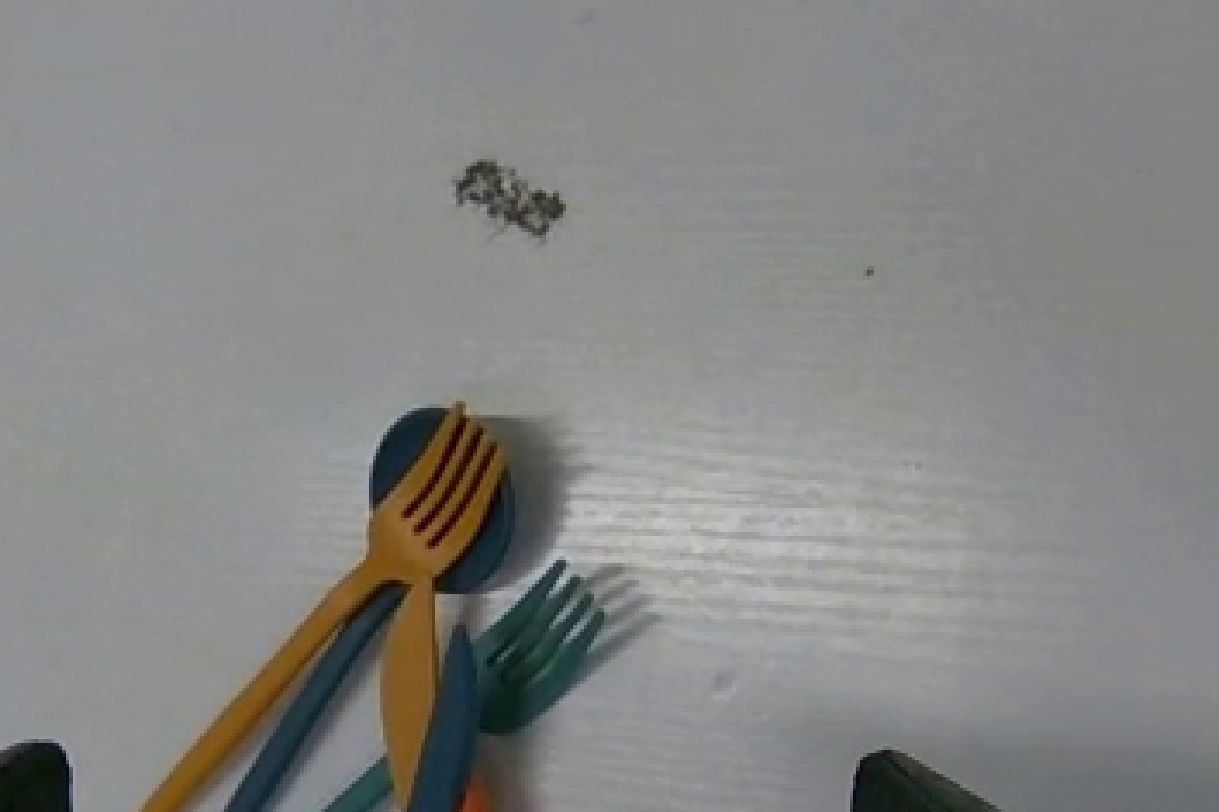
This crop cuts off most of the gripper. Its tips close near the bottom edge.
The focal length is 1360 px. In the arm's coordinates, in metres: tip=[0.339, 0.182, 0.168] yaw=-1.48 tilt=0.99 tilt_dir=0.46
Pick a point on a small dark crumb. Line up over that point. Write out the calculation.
Small dark crumb: pixel (526, 209)
Where the gripper would land: (830, 711)
Gap right in the picture ≈ -0.069 m
Gap up in the picture ≈ 0.113 m
Picture right, in the arm's axes = (cos(yaw), sin(yaw)) = (cos(-1.48), sin(-1.48)) = (0.091, -0.996)
Picture up, in the arm's axes = (-sin(yaw), cos(yaw)) = (0.996, 0.091)
Move = gap right × picture right + gap up × picture up = -0.069 × (0.091, -0.996) + 0.113 × (0.996, 0.091) = (0.106, 0.079) m
Target = tip + move = (0.339, 0.182) + (0.106, 0.079) = (0.445, 0.261) m
Length of the move = √(0.106² + 0.079²) = 0.132 m
Lined up already (within 0.02 m)? 0.132 ≥ 0.02, so no
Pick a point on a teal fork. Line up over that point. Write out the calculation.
Teal fork: pixel (533, 651)
Where the gripper would land: (830, 711)
Gap right in the picture ≈ -0.066 m
Gap up in the picture ≈ 0.012 m
Picture right, in the arm's axes = (cos(yaw), sin(yaw)) = (cos(-1.48), sin(-1.48)) = (0.091, -0.996)
Picture up, in the arm's axes = (-sin(yaw), cos(yaw)) = (0.996, 0.091)
Move = gap right × picture right + gap up × picture up = -0.066 × (0.091, -0.996) + 0.012 × (0.996, 0.091) = (0.006, 0.067) m
Target = tip + move = (0.339, 0.182) + (0.006, 0.067) = (0.345, 0.249) m
Length of the move = √(0.006² + 0.067²) = 0.067 m
Lined up already (within 0.02 m)? 0.067 ≥ 0.02, so no
